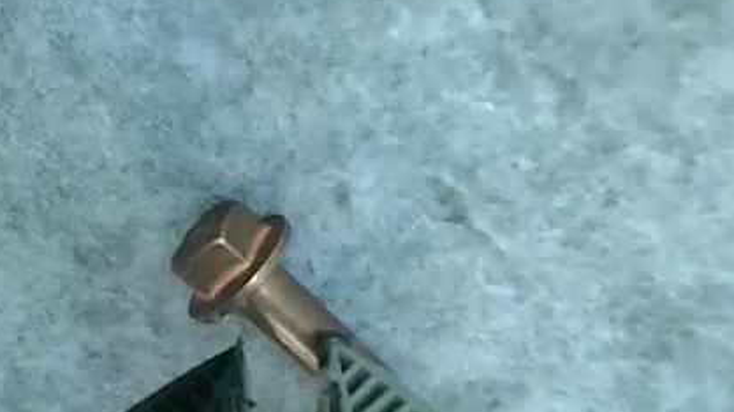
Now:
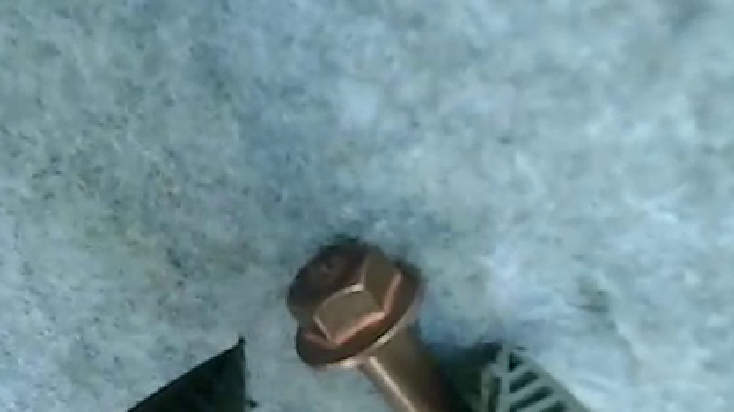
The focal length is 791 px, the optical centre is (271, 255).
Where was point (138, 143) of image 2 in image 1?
[21, 144]
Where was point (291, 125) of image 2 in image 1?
[148, 90]
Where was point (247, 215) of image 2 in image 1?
[131, 191]
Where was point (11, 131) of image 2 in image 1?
out of view
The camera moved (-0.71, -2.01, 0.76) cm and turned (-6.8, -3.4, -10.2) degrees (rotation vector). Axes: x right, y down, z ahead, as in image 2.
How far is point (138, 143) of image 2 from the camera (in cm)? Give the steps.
Same point in image 1: (21, 144)
Lens distortion: small
Without the rotation = (21, 144) rotated by (6.8, 3.4, 10.2) degrees = (98, 10)
Parallax in y = 10 - 143 = -133 px
Pixels from centre = 10 - 255 = -245 px
Depth = (focal length * move down - pixels from centre * move ahead) / parallax = (791 * (-2.01) - (-245) * 0.76) / (-133) = (-1589.91 - (-186.2)) / (-133) = -1403.71 / (-133) = 10.6 cm
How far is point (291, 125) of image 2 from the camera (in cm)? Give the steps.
Same point in image 1: (148, 90)
Lens distortion: small
Without the rotation = (148, 90) rotated by (6.8, 3.4, 10.2) degrees = (233, -25)
Parallax in y = -25 - 125 = -150 px
Pixels from centre = -25 - 255 = -280 px
Depth = (focal length * move down - pixels from centre * move ahead) / parallax = (791 * (-2.01) - (-280) * 0.76) / (-150) = (-1589.91 - (-212.8)) / (-150) = -1377.11 / (-150) = 9.2 cm
